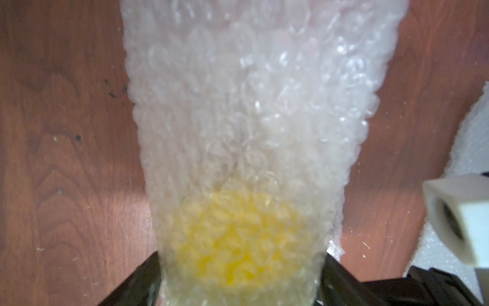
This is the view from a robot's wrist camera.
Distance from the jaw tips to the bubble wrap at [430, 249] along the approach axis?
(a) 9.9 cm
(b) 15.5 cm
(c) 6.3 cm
a
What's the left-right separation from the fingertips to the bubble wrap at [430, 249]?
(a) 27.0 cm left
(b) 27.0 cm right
b
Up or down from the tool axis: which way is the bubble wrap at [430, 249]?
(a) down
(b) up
a
